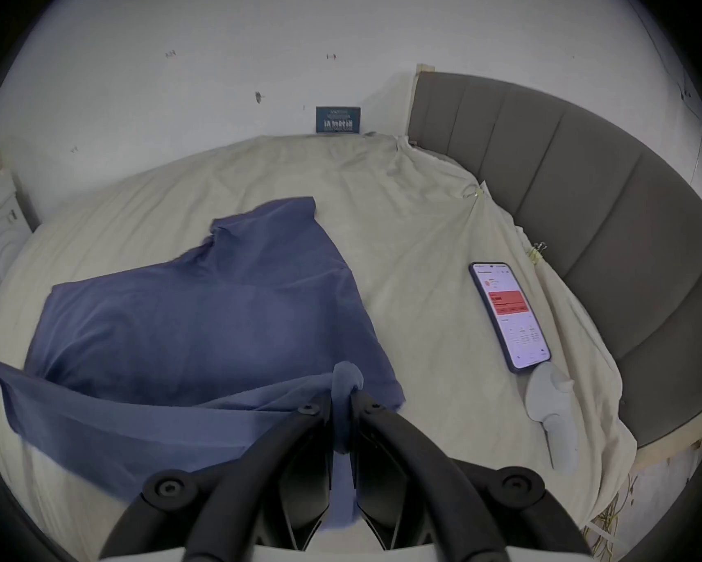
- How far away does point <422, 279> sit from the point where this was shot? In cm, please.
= 28.6
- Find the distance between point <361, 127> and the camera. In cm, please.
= 83.9
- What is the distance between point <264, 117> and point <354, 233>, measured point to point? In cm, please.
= 76.4
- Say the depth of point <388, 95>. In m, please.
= 0.751
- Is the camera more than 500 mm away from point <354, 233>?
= No
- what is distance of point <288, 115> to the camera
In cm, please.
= 74.6
